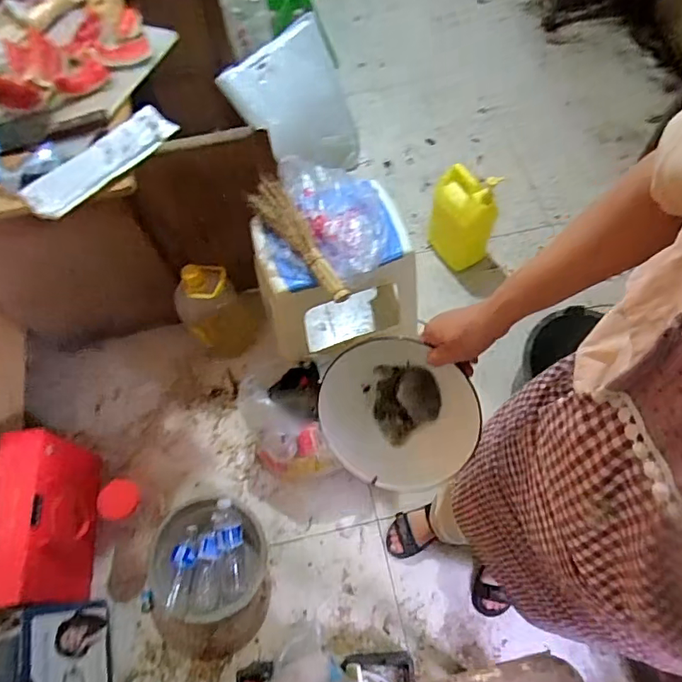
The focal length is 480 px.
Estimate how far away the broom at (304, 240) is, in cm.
104.0
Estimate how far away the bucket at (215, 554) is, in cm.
119.5
